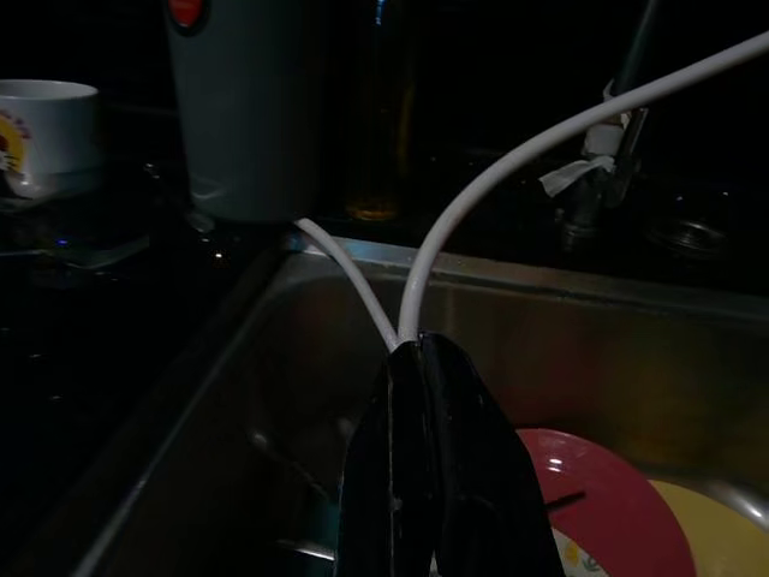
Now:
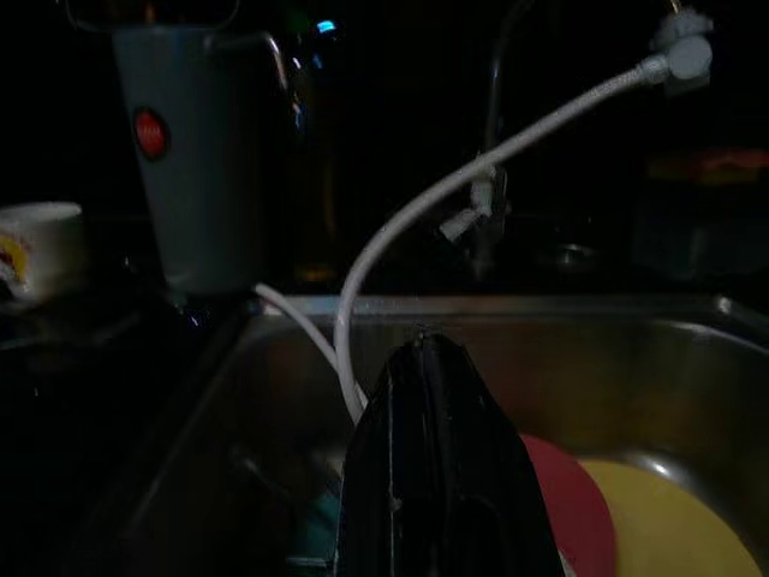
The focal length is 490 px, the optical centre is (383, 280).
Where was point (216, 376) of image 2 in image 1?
[240, 330]
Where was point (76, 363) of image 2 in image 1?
[65, 292]
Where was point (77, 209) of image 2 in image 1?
[91, 91]
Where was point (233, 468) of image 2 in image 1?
[248, 441]
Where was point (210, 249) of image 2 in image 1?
[249, 165]
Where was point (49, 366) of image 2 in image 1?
[32, 290]
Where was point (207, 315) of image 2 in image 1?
[234, 246]
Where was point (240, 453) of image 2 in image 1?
[259, 423]
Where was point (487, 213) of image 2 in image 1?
[607, 168]
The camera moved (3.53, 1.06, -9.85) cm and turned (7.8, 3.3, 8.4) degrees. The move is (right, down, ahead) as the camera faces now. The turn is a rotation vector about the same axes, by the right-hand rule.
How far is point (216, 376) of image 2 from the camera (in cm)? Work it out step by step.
Same point in image 1: (240, 330)
Lens distortion: small
Without the rotation = (240, 330) rotated by (-7.8, -3.3, -8.4) degrees = (219, 424)
Parallax in y = 424 − 376 = 48 px
Pixels from centre = 424 − 280 = 144 px
Depth = (focal length × move down − pixels from centre × move ahead) / parallax = (490 × 1.06 − 144 × (-9.85)) / 48 = (519.4 − (-1418.4)) / 48 = 1937.8 / 48 = 40.4 cm
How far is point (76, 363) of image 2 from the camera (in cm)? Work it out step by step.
Same point in image 1: (65, 292)
Lens distortion: small
Without the rotation = (65, 292) rotated by (-7.8, -3.3, -8.4) degrees = (27, 413)
Parallax in y = 413 − 363 = 50 px
Pixels from centre = 413 − 280 = 133 px
Depth = (focal length × move down − pixels from centre × move ahead) / parallax = (490 × 1.06 − 133 × (-9.85)) / 50 = (519.4 − (-1310.05)) / 50 = 1829.45 / 50 = 36.6 cm
